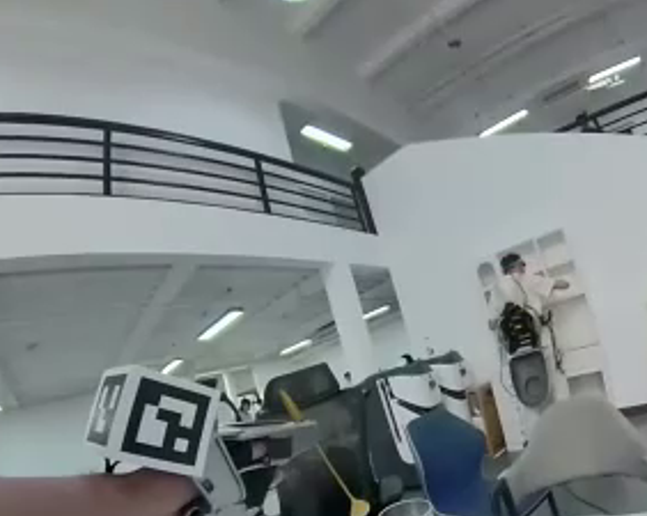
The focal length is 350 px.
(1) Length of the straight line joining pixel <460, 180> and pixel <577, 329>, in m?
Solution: Around 1.897 metres, point to point.
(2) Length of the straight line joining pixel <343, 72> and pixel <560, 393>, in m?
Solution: Around 5.393 metres, point to point.
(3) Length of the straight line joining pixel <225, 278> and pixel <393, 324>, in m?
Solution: Around 3.131 metres, point to point.
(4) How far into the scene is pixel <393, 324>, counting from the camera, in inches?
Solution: Around 229.0 inches.
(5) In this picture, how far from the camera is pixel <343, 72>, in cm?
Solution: It's 551.9 centimetres away.
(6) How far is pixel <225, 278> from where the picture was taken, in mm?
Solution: I'd estimate 3837 millimetres.
